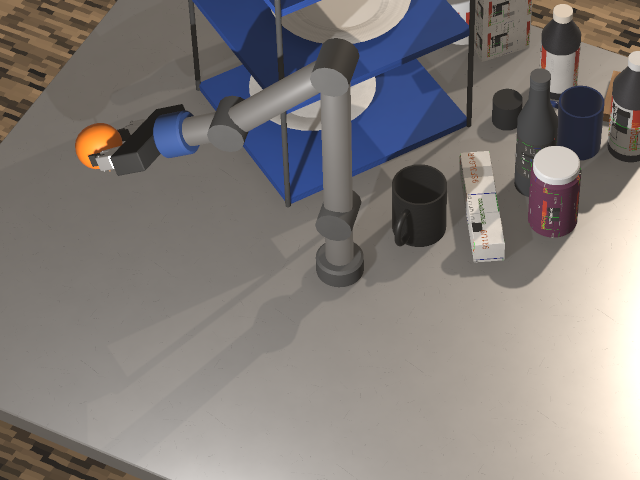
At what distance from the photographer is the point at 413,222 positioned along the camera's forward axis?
3.584 meters

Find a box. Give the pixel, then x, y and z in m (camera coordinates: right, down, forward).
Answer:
(482, 206), at (0.241, -0.050, 3.621)

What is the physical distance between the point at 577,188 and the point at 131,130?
656mm

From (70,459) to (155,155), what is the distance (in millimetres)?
1002

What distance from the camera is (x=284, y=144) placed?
11.740 feet

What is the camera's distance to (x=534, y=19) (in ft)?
16.378

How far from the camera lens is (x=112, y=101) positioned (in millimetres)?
3839

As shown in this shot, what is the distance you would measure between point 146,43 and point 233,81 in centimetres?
17.6

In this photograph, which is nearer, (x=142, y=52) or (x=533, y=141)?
(x=533, y=141)

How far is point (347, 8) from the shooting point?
3.658 m

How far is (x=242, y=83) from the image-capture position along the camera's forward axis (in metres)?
3.839

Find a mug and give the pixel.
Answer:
(419,206)

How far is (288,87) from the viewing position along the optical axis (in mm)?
3312

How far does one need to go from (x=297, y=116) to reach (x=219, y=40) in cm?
23.0

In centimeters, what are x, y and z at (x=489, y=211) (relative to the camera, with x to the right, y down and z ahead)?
(25.1, -4.2, 361.4)

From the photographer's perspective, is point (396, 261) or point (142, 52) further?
point (142, 52)

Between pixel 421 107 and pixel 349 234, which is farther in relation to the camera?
pixel 421 107

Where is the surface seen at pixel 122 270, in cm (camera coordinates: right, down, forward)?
(-29.2, 4.5, 360.9)

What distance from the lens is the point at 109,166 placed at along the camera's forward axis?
3.467m
